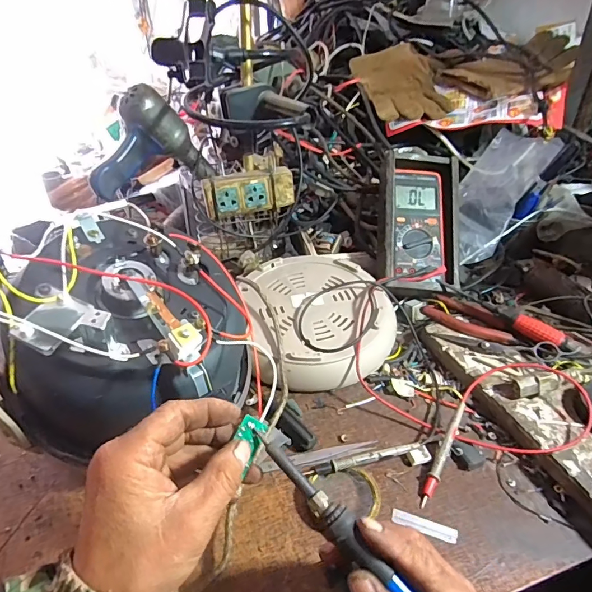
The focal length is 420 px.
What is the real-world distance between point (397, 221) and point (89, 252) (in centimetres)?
42.4

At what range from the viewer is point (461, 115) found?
0.776 metres

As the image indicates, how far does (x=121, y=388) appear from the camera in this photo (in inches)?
11.66

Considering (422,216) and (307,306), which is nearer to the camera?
(307,306)

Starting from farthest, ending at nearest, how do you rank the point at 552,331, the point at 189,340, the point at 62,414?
the point at 552,331 → the point at 62,414 → the point at 189,340

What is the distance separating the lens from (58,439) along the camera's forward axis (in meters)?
0.340

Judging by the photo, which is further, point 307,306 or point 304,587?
point 307,306

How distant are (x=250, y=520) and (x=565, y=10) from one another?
1146 millimetres

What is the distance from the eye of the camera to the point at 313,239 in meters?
0.694

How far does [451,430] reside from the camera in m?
0.431

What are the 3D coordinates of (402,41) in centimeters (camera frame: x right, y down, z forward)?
(22.4, -53.3, 94.2)

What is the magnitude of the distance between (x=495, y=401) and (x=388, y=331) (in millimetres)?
147

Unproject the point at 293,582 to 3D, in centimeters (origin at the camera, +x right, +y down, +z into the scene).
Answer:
(-0.2, 23.2, 32.5)

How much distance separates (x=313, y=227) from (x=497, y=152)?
1.047ft

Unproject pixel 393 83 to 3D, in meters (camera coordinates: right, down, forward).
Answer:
(0.183, -0.396, 0.834)

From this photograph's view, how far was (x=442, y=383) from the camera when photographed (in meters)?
0.507

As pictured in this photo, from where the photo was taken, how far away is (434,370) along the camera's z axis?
521 mm

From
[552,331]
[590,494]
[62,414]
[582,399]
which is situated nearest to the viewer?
[62,414]

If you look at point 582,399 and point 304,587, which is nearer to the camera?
point 304,587

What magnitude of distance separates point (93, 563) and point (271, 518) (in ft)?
0.629

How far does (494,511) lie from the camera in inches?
15.22

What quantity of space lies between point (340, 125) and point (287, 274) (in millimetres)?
357

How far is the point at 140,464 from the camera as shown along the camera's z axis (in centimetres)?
22.6
